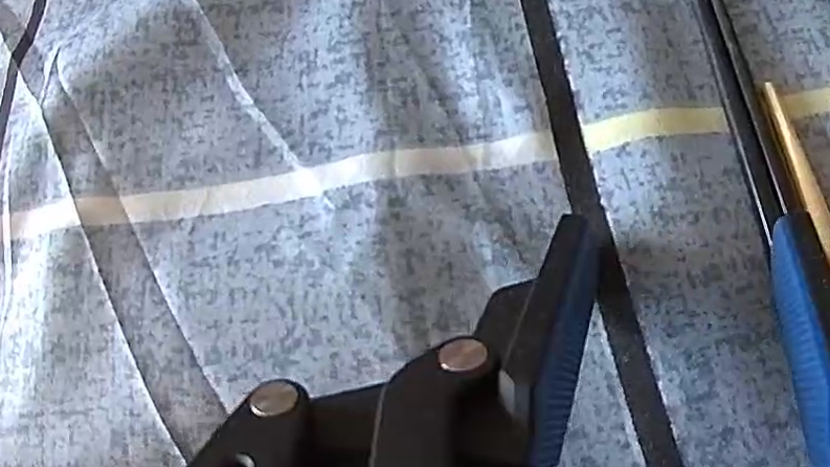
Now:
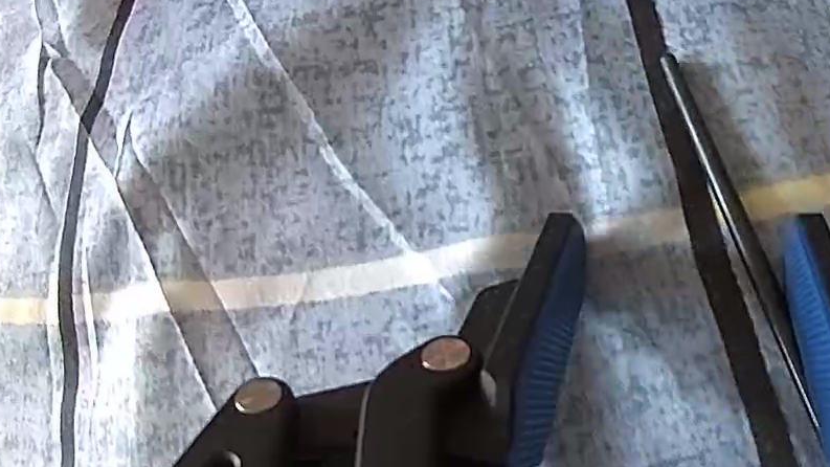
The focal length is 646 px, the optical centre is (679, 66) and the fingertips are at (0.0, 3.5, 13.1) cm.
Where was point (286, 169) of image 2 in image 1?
[195, 95]
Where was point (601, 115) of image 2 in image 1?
[480, 50]
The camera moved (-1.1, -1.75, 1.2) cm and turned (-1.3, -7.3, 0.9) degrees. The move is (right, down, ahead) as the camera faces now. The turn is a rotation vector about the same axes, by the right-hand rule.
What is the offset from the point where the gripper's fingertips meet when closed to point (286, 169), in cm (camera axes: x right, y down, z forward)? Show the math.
Match in image 1: (195, 95)
Lens distortion: too large to triangulate
Depth: about 12.5 cm
Right of the camera: about -8.9 cm
Down from the camera: about 2.3 cm
Offset = (right, down, depth) - fingertips = (-8.9, 2.3, 12.5) - (0.0, 3.5, 13.1) = (-8.9, -1.2, -0.6) cm
Between the fingers? no
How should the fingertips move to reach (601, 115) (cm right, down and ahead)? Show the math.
Match in image 1: (480, 50)
Lens distortion: small
Corrected for the turn = (480, 50) rotated by (1.3, 7.3, -0.9) degrees = (567, 38)
Disparity in y = 38 - 115 = -77 px
Pixels from centre = 38 - 66 = -28 px
Depth = (focal length * move down - pixels from centre * move ahead) / disparity = (646 * (-1.75) - (-28) * 1.2) / (-77) = (-1130.5 - (-33.6)) / (-77) = -1096.9 / (-77) = 14.2 cm
Right of the camera = (x - centre x) * depth / focal length = (601 - 679) * 14.2 / 646 = -1.7 cm
Down from the camera = (y - centre y) * depth / focal length = (115 - 66) * 14.2 / 646 = 1.1 cm
Offset = (right, down, depth) - fingertips = (-1.7, 1.1, 14.2) - (0.0, 3.5, 13.1) = (-1.7, -2.4, 1.1) cm
Between the fingers? no
